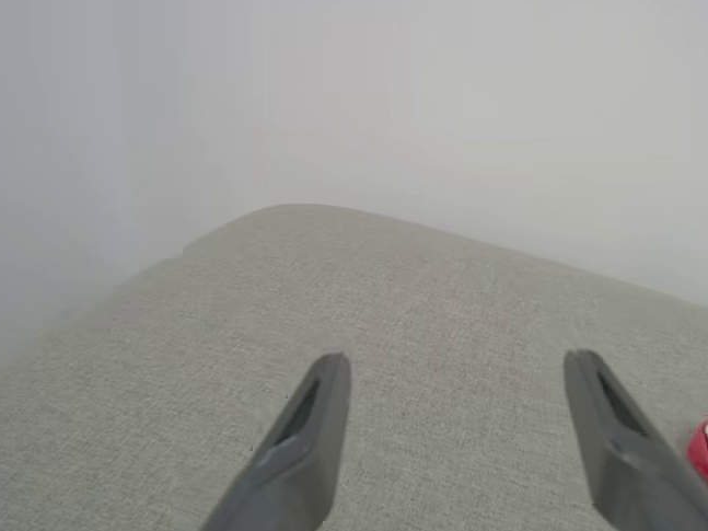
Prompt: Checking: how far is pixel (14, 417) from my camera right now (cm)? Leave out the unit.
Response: 28.5

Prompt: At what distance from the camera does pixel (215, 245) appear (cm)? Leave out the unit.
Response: 44.7

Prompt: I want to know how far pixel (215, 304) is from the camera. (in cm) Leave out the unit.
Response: 37.0

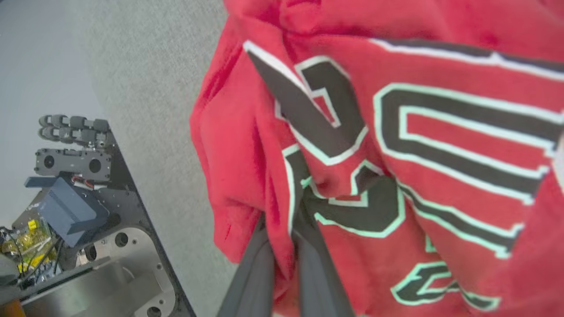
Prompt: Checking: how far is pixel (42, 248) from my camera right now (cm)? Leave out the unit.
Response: 33.9

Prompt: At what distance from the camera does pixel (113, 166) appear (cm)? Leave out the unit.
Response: 34.1

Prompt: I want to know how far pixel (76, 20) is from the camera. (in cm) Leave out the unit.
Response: 17.2

